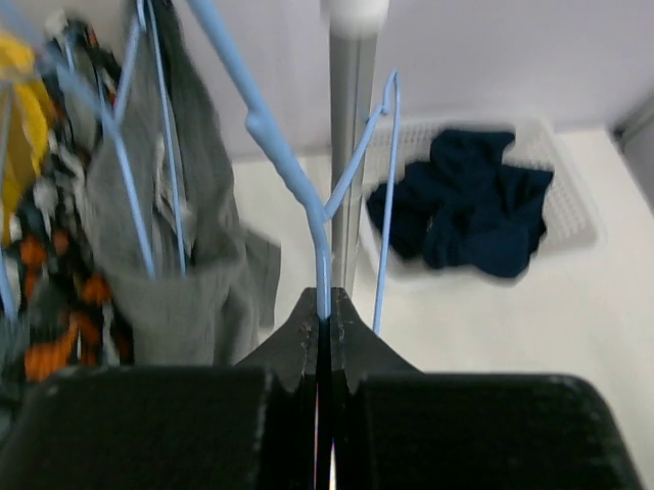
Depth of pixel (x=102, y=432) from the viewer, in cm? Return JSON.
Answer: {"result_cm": 3.0}
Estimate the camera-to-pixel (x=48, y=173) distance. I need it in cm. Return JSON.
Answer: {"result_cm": 25.5}
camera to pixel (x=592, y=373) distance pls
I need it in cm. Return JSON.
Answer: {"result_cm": 58.1}
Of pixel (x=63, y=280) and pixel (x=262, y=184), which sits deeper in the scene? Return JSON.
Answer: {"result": "pixel (x=262, y=184)"}
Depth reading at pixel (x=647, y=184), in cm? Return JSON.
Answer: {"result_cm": 76.6}
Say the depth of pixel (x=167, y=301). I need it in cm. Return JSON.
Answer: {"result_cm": 22.6}
